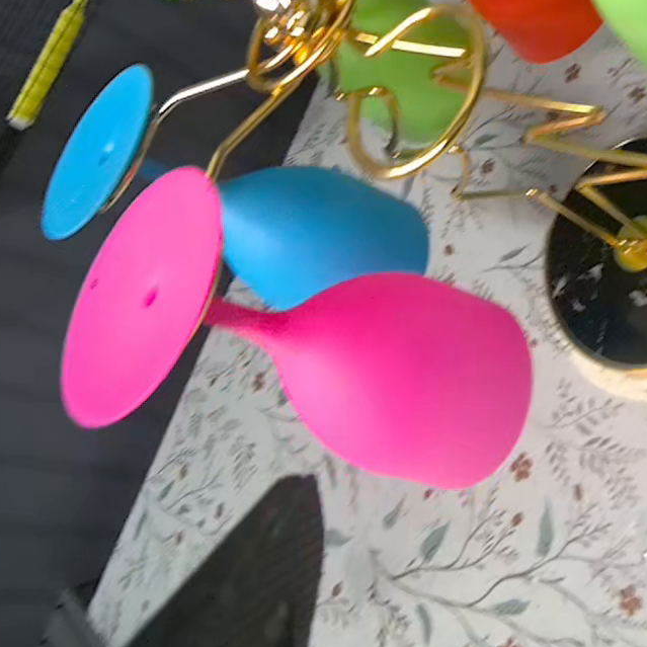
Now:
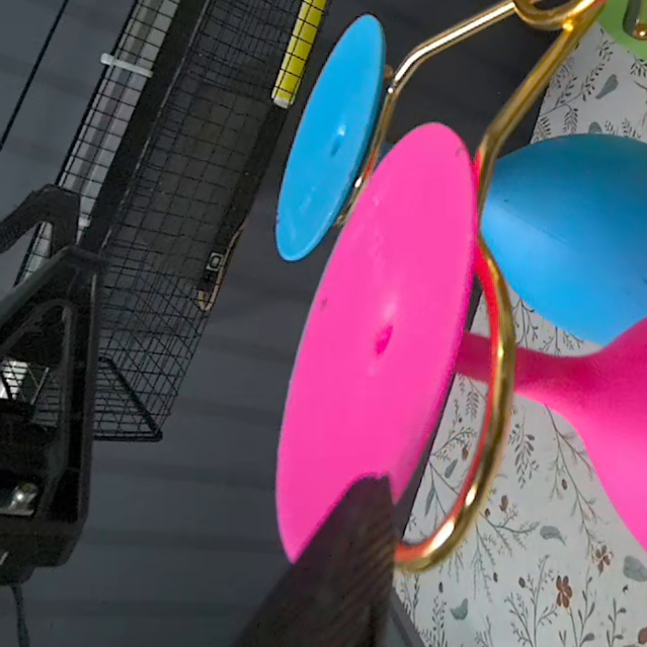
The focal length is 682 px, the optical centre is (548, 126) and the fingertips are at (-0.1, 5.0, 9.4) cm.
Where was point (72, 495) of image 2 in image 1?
out of view
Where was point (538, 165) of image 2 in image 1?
[263, 182]
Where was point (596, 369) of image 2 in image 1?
[289, 319]
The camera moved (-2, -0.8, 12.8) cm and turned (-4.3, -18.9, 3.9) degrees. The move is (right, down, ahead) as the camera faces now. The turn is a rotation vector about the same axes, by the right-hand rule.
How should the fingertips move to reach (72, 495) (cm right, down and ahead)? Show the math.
Same point in image 1: out of view, so can't triangulate
Depth ≈ 21.6 cm
Right of the camera ≈ -15.1 cm
Down from the camera ≈ 11.0 cm
From the fingertips = (right, down, depth) − fingertips = (-15.1, 11.0, 21.6) − (-0.1, 5.0, 9.4) = (-15.0, 6.0, 12.2) cm
Is that point where the fingertips would close? no
